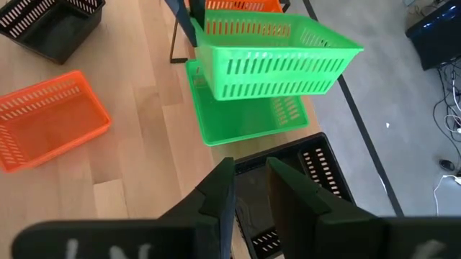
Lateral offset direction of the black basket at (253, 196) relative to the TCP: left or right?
From what I can see, right.

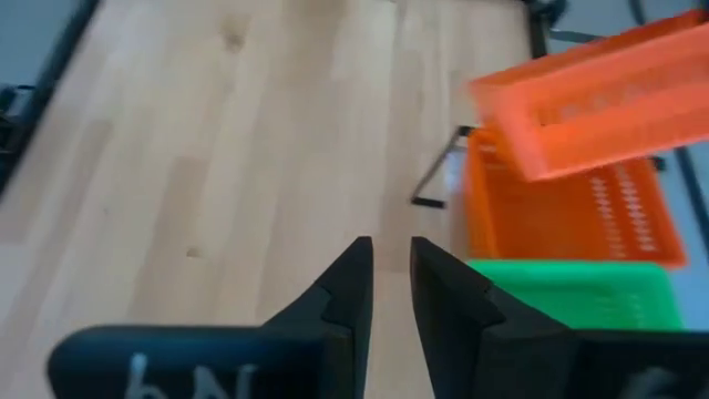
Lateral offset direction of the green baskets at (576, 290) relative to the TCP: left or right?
From what I can see, right.

